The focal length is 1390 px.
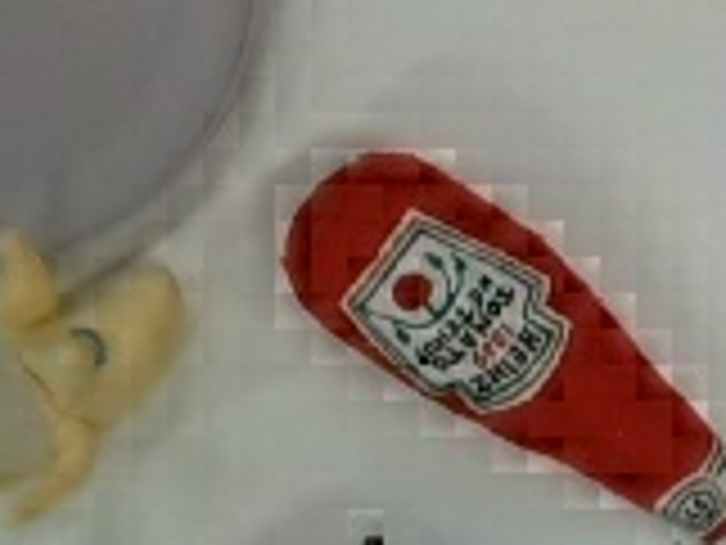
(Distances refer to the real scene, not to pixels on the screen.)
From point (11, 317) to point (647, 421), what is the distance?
227 mm

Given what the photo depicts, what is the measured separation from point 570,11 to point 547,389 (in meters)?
0.15

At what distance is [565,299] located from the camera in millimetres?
480

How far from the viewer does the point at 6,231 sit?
0.50 m

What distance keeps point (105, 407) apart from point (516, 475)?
5.95 inches

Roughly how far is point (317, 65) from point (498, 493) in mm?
172

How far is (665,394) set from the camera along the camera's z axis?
480mm

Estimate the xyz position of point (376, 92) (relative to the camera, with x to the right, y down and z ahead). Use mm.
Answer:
(5, -67, 524)

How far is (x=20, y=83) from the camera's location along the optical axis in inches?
19.57

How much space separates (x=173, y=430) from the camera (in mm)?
517

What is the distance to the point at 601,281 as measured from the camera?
1.688ft

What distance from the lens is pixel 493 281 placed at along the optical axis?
18.79 inches

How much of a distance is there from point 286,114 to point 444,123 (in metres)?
0.06

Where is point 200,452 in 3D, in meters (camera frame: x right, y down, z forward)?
(-0.060, 0.067, 0.515)

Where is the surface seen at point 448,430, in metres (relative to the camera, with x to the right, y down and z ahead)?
(0.032, 0.058, 0.511)

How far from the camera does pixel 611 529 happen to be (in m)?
0.50

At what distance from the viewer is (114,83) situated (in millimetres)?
498

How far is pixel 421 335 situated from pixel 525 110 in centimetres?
10.4
